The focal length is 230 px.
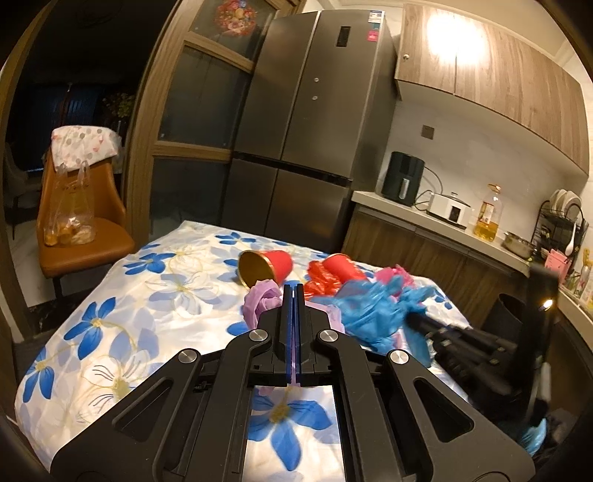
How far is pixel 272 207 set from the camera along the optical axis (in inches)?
44.84

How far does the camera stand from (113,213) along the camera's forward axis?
0.80 m

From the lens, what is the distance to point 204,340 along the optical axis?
0.726 feet

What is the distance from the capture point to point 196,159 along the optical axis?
1.10m

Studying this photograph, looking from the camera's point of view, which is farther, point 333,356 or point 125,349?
point 125,349

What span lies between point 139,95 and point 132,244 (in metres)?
0.66

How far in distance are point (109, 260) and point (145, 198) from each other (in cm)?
40.5

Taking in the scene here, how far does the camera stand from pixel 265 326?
89 mm

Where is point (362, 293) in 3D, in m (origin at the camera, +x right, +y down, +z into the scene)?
(0.071, 0.059, 0.222)

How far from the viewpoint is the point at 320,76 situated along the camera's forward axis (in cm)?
87.5

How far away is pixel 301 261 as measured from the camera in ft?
1.68

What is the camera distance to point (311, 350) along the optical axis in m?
0.08

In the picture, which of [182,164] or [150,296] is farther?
[182,164]

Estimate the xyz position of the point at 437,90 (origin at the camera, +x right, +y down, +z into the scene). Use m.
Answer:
(0.808, -0.822, 0.884)

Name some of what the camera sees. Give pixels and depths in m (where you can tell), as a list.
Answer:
- orange chair (106, 243): 0.645 m
- blue bag (374, 315): 0.201 m
- black bin (508, 308)
- kitchen counter (445, 230): 0.845 m
- crumpled purple plastic bag (259, 301): 0.135 m
- steel fridge (308, 148): 0.983 m

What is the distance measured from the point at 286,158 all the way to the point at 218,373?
1.08m

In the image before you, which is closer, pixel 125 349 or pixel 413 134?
pixel 125 349

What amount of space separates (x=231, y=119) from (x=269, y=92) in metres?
0.32
